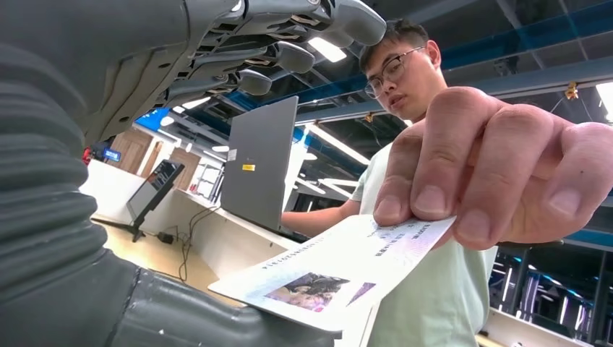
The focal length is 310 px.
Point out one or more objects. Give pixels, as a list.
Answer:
- card [340,271]

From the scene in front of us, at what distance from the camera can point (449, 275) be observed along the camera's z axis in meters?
0.64
